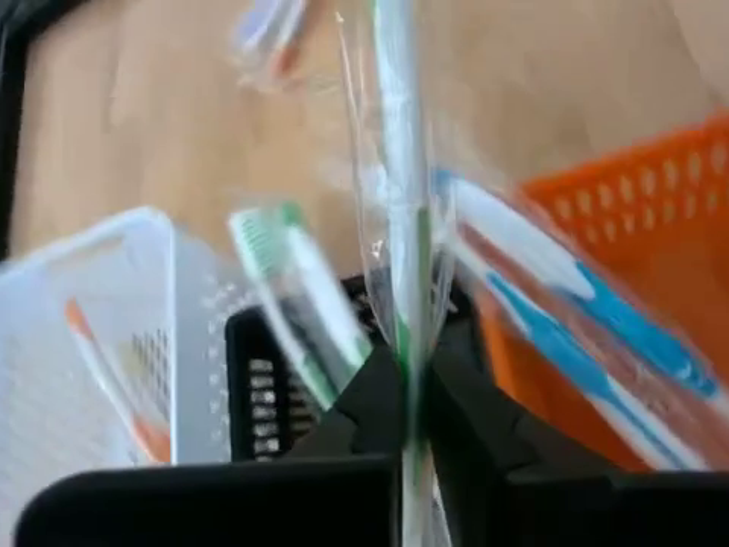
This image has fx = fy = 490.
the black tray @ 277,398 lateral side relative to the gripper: Left
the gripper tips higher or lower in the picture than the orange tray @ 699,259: Lower
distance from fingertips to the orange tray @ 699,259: 14 centimeters
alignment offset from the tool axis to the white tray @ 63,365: 19 centimeters left; 9 centimeters down
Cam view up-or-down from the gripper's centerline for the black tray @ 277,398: Down
